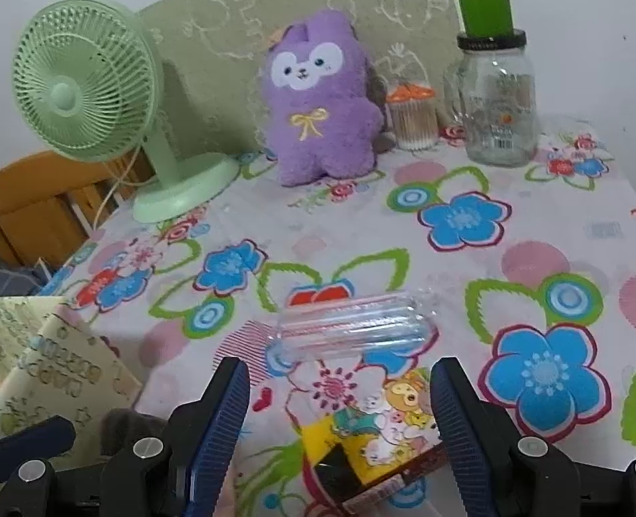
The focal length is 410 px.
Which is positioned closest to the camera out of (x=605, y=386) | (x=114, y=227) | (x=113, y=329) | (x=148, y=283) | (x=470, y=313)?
(x=605, y=386)

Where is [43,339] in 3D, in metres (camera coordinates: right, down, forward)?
(-0.169, 0.049, 0.208)

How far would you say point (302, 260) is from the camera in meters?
0.361

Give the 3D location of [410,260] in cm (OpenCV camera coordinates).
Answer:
(7.3, 0.2, 32.0)

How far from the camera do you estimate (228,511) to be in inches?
7.42

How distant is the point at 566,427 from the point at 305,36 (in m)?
0.494

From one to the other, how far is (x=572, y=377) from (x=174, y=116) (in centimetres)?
65.7

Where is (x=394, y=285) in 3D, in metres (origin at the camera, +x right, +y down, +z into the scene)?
(0.057, 0.020, 0.303)

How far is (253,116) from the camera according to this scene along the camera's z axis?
1.963ft

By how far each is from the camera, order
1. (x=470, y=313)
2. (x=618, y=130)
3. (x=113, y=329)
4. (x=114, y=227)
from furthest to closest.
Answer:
1. (x=114, y=227)
2. (x=618, y=130)
3. (x=113, y=329)
4. (x=470, y=313)

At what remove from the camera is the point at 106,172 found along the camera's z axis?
707mm

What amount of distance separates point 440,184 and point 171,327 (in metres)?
0.292

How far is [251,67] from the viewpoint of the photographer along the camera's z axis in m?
0.549

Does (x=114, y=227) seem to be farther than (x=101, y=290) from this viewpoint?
Yes

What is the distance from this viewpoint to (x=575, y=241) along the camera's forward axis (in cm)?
28.1

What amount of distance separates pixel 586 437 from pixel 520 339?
0.257 ft

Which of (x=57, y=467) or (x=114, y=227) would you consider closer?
(x=57, y=467)

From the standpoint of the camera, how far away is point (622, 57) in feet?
1.244

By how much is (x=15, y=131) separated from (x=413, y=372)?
3.281ft

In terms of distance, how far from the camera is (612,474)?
6.3 cm

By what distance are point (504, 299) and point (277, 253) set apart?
0.208m

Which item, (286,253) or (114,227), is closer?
(286,253)

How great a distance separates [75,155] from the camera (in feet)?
1.475
